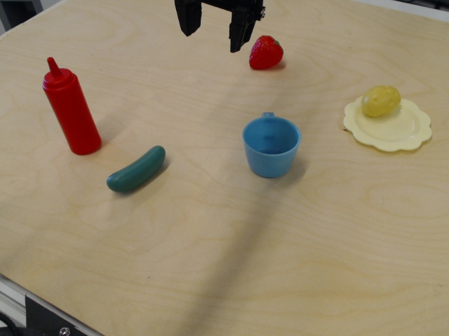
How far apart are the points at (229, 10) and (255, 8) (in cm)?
2.7
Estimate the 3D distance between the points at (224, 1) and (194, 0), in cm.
4.4
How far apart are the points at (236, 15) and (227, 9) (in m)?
0.018
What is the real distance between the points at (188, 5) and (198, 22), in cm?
3.3
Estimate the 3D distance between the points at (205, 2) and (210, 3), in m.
0.006
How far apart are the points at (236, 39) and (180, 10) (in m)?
0.064
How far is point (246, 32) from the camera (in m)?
0.428
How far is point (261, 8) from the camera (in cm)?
39.1
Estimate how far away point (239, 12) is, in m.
0.389
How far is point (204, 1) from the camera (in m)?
0.412
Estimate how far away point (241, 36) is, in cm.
40.8
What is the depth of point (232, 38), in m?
0.413
